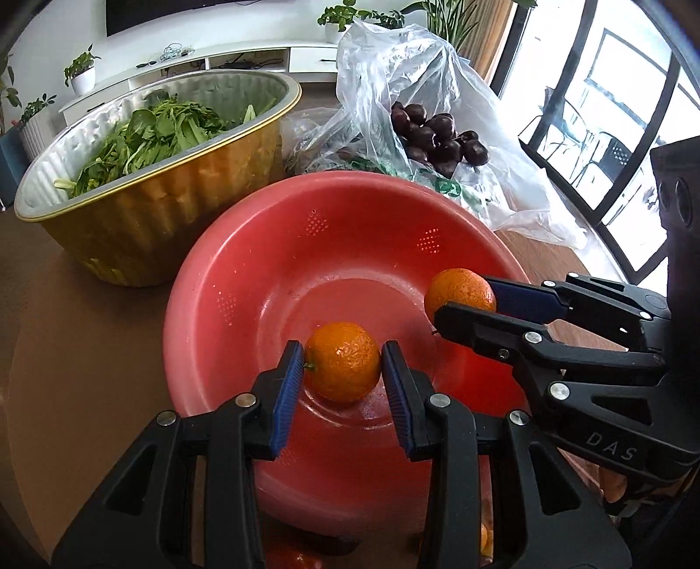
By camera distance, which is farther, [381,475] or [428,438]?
[381,475]

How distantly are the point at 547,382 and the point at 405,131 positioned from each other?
0.876 feet

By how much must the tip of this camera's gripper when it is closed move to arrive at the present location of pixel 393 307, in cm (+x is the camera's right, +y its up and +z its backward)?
(3.5, 1.7, -4.9)

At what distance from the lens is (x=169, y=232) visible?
12.8 cm

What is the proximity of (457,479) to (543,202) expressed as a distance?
257 mm

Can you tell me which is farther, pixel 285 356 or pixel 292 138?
pixel 292 138

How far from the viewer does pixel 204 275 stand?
0.12 metres

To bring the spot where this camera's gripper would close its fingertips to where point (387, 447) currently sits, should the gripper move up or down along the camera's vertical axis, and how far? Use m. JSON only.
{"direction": "down", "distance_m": 0.054}

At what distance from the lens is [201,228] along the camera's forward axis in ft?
0.47

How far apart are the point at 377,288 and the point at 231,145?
0.425ft

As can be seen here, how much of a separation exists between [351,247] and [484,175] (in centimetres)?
18.0

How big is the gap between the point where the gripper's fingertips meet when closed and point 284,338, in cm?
4.2

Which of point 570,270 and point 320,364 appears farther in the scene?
point 570,270

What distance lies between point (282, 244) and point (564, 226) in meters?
0.24

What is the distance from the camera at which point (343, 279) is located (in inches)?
7.30

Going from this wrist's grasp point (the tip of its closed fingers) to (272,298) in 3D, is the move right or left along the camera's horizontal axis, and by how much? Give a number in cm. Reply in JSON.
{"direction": "left", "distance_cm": 4.2}

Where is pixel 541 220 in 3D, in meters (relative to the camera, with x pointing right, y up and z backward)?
(0.182, 0.055, -0.193)

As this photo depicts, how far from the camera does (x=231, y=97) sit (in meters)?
0.22

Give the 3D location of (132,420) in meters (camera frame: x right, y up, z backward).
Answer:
(-0.127, -0.085, -0.111)

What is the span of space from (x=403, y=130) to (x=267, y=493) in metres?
0.31

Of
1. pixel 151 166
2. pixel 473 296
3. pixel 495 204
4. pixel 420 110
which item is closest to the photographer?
pixel 151 166

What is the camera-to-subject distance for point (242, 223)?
135 millimetres

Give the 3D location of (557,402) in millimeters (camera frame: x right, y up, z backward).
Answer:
(62, -35, -53)

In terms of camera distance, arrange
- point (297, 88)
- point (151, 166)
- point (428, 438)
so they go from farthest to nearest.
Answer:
point (297, 88) > point (151, 166) > point (428, 438)

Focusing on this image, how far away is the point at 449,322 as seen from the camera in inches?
4.50

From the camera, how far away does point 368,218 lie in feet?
0.59

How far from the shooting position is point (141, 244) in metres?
0.12
